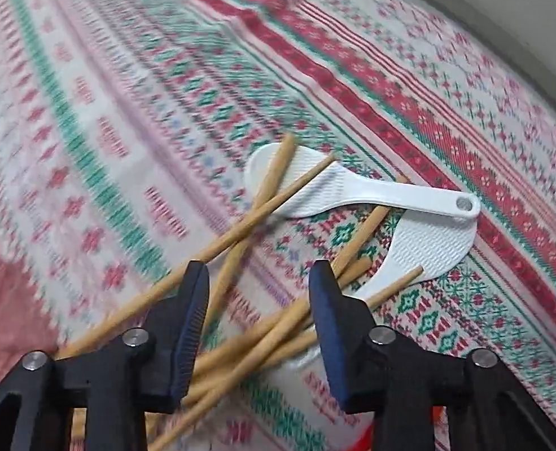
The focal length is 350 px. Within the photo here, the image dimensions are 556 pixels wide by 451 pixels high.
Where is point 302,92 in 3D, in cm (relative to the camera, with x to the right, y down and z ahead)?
(1.7, -8.8, 21.7)

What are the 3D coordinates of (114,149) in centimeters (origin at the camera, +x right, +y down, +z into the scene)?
(-11.1, -4.9, 21.3)

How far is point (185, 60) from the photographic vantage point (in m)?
0.230

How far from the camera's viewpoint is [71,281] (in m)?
0.191

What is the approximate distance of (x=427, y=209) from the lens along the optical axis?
0.615 feet

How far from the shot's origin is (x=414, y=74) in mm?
218

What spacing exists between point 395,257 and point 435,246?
0.086 feet

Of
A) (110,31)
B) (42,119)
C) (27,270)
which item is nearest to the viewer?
(27,270)

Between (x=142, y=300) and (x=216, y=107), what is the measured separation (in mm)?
131

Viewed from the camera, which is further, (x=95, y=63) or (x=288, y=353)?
(x=95, y=63)

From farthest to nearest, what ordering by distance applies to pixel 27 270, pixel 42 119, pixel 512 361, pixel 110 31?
pixel 110 31 → pixel 42 119 → pixel 27 270 → pixel 512 361

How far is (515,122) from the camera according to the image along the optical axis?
0.675ft

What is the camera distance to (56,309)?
0.608 feet

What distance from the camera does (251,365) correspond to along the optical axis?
163mm

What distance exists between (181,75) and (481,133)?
0.714ft

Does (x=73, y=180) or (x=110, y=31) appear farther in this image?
(x=110, y=31)

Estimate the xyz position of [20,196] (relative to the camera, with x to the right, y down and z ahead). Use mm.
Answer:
(-192, -16, 207)

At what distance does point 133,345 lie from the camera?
0.239 feet

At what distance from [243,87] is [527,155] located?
0.211 m

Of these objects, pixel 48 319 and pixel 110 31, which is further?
pixel 110 31

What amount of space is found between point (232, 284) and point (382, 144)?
0.407ft

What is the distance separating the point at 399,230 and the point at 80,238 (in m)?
0.196

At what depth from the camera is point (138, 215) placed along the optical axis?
0.657 ft
